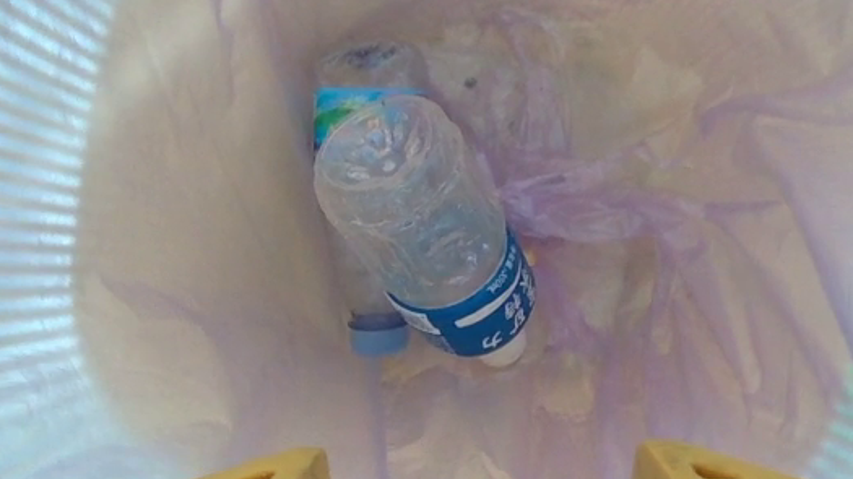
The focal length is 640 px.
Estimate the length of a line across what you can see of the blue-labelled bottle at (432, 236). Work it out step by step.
Physical size ~ 6.1 cm
Opposite edges: (375, 270), (495, 200)
Apparent size = sqrt((495 - 375)**2 + (270 - 200)**2) = 139 px
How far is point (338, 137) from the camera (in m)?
0.25
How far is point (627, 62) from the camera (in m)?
0.32
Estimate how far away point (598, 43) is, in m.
0.32
